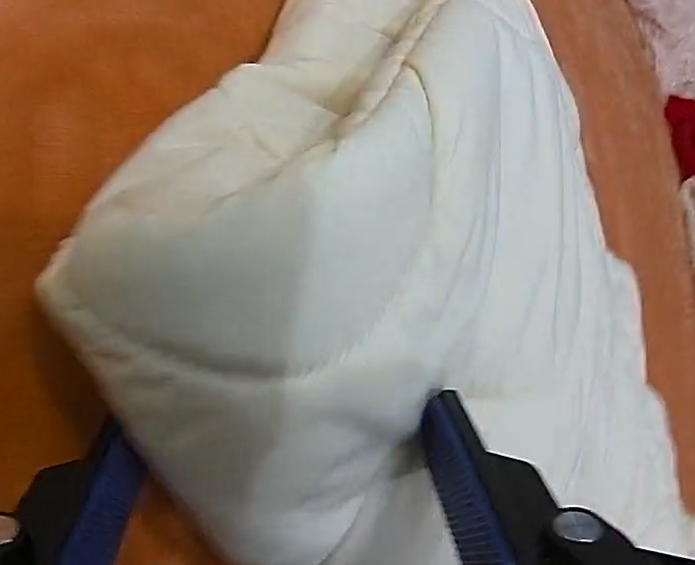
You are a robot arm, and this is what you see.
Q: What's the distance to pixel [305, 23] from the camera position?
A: 18 centimeters.
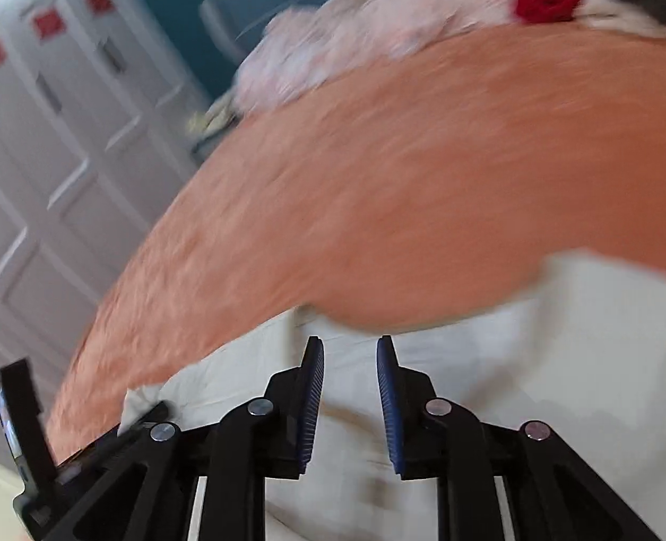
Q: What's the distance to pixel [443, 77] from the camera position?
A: 48 centimeters.
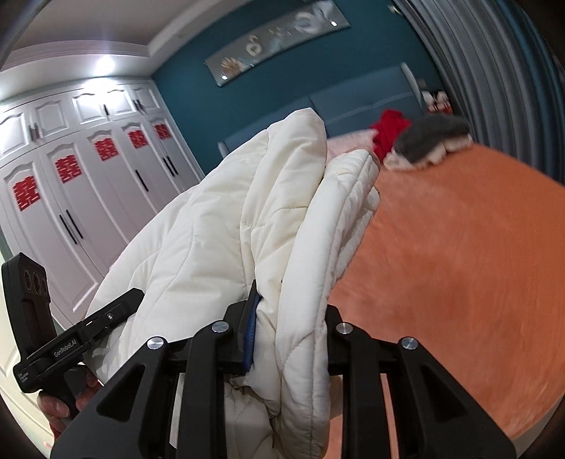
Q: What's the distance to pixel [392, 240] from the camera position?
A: 61 centimeters.
